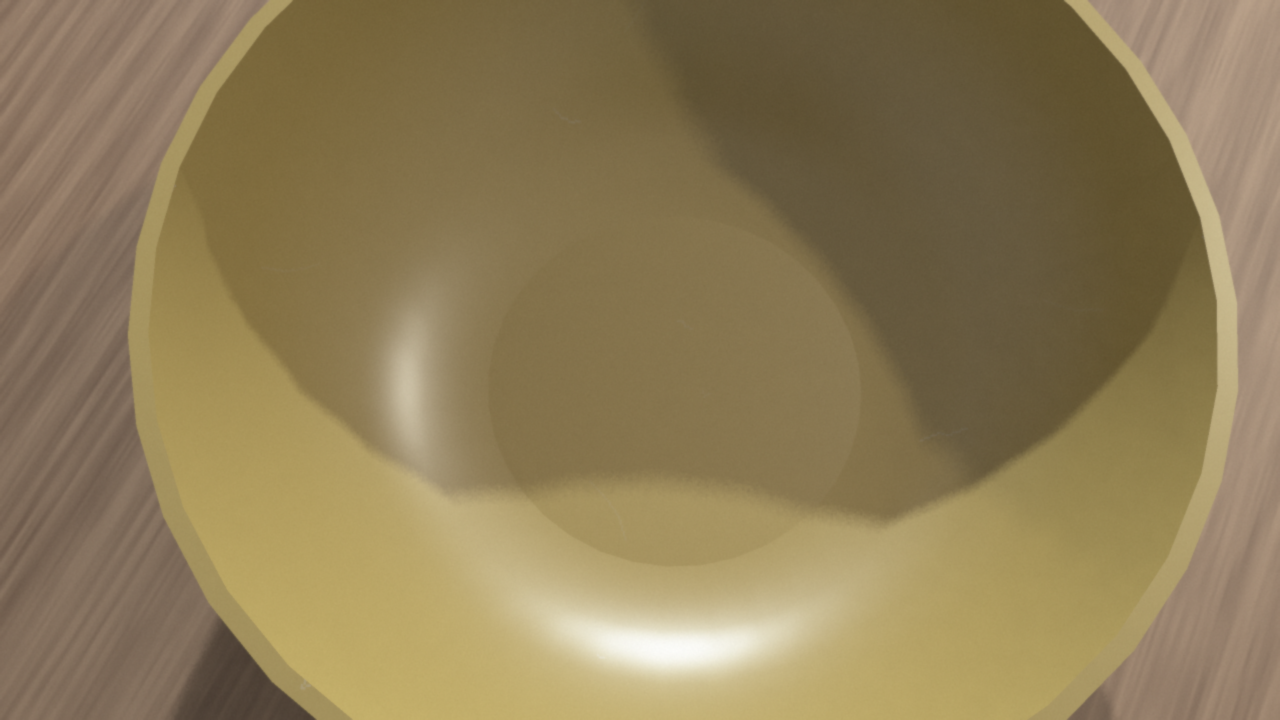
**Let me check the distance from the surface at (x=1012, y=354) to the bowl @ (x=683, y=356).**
Roughly 59 mm in a straight line.

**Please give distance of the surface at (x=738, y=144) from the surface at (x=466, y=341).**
roughly 65 mm

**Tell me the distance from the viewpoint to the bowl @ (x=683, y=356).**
Estimated at 267 mm.

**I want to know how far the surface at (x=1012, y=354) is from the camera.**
About 255 mm from the camera.

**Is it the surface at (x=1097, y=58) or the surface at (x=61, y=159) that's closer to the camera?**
The surface at (x=1097, y=58) is in front.

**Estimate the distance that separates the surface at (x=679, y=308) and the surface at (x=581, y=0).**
About 60 mm apart.

